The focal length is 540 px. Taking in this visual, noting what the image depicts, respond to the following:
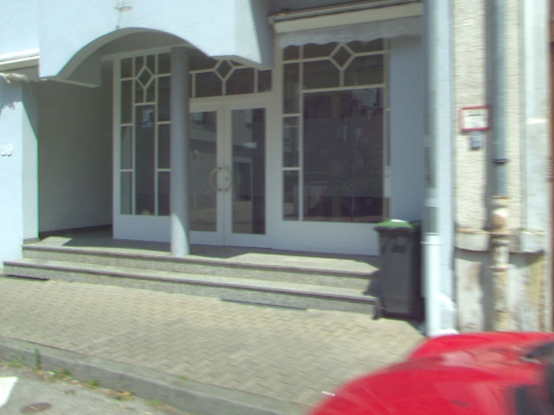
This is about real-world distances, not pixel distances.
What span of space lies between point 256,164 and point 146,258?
6.65ft

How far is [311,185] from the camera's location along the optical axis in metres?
7.26

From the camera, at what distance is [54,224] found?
9.66 m

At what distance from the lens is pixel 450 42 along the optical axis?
4.61 m

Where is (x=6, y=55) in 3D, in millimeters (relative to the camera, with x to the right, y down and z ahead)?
(-3998, -2176, 8230)

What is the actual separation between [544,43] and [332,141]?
3215 millimetres

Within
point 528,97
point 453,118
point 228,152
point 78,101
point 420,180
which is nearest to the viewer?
point 528,97

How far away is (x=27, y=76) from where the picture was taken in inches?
319

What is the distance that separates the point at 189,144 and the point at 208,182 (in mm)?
1198

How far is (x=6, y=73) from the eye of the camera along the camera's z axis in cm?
829

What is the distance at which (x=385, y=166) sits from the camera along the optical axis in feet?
22.0

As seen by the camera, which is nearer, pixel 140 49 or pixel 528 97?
pixel 528 97

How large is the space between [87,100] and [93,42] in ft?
12.5

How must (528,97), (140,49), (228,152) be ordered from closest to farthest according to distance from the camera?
(528,97)
(140,49)
(228,152)

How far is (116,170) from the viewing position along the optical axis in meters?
8.97

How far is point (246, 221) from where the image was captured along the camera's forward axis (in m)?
11.7

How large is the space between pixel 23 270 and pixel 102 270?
151 cm

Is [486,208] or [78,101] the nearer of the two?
[486,208]

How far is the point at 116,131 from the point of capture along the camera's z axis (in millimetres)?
8944

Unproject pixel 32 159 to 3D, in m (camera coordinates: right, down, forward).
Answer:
(-3.73, -0.72, 8.55)

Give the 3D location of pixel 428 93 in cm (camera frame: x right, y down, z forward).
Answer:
(134, -96, 464)

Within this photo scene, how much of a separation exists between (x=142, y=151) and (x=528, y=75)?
6139 millimetres
